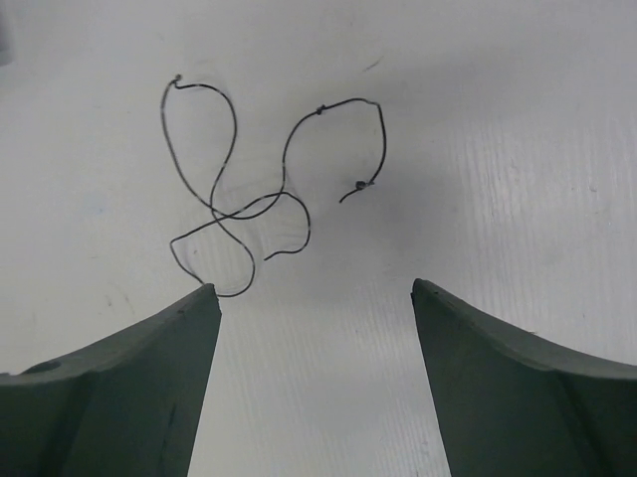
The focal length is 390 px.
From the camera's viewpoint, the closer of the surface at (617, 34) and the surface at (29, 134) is the surface at (617, 34).
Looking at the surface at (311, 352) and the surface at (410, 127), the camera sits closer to the surface at (410, 127).
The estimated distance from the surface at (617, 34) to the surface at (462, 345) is 18.4 centimetres.
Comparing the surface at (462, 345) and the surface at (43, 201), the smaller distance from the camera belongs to the surface at (462, 345).
